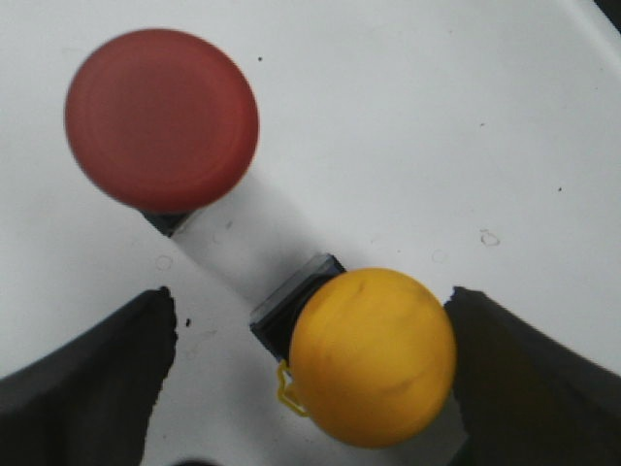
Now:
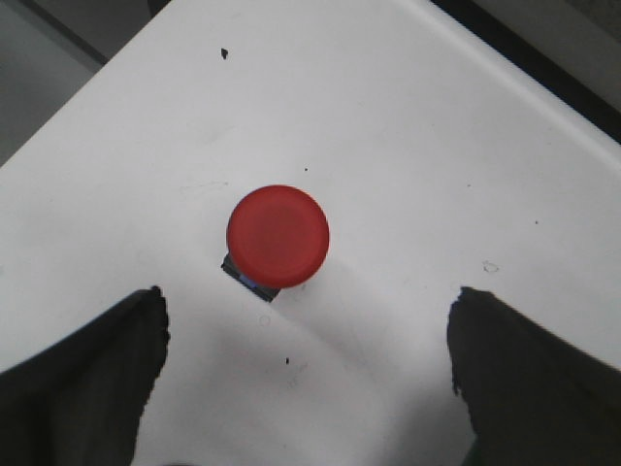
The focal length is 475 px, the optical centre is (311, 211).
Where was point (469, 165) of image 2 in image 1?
[486, 98]
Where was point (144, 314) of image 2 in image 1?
on the gripper
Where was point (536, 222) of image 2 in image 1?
[559, 190]
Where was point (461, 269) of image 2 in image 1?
[449, 235]
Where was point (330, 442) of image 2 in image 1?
[230, 442]
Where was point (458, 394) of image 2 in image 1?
hidden
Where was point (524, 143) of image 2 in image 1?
[563, 82]
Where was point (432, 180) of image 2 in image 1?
[433, 108]
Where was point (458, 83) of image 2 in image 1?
out of view
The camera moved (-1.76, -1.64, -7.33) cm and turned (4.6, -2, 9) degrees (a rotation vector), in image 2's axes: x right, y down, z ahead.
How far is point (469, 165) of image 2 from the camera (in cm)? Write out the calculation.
Same point in image 1: (486, 98)
Lens distortion: small
Without the rotation = (486, 98) rotated by (-4.6, 2, -9) degrees = (485, 109)
Shift in y = 109 - 165 = -56 px
Pixels from centre = 109 - 211 = -102 px
Depth = (focal length · move down - pixels from centre · move ahead) / shift = (475 · (-1.64) - (-102) · (-7.33)) / (-56) = (-779 - 747.66) / (-56) = -1526.66 / (-56) = 27.3 cm
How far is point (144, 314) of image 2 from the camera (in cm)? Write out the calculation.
Same point in image 1: it moves with the camera, so can't triangulate
Depth ≈ 10.6 cm
